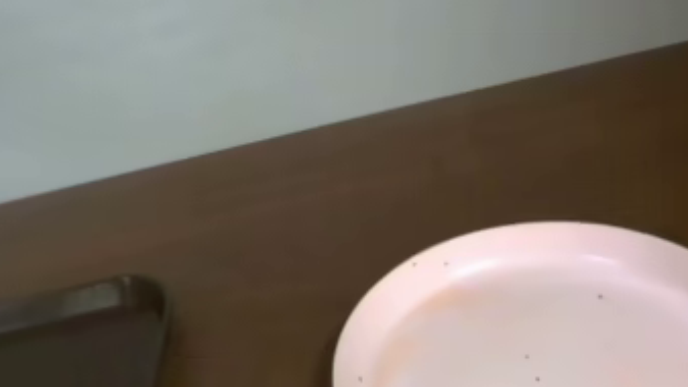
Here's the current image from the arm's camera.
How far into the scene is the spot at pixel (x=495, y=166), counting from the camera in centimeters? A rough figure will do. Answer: Roughly 49 centimeters
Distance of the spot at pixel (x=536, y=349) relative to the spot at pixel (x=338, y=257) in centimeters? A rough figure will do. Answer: Roughly 15 centimeters
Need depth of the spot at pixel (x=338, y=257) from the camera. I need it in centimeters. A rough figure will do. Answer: Roughly 43 centimeters
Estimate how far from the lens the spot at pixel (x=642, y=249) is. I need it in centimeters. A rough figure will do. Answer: Roughly 34 centimeters
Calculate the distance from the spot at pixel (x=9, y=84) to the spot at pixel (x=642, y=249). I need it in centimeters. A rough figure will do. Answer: Roughly 53 centimeters
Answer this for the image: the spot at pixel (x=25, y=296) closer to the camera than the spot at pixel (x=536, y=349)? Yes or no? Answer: No
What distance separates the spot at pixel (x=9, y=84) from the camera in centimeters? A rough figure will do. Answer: Roughly 59 centimeters
